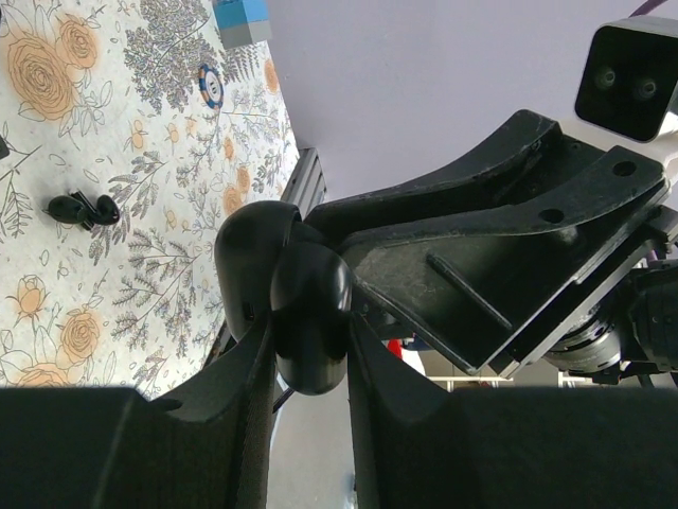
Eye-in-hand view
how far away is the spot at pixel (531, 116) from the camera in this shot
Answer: Approx. 203 millimeters.
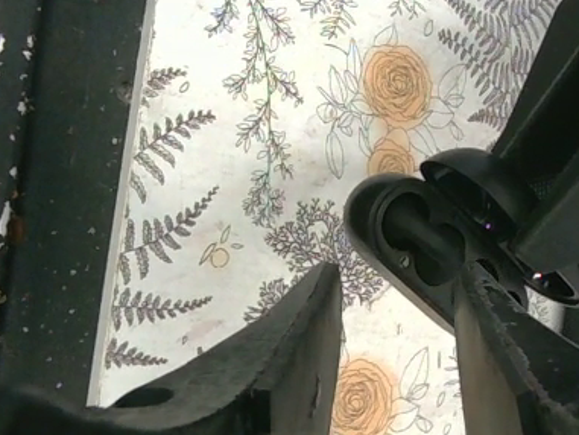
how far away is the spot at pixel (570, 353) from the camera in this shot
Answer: Approx. 87 millimeters.
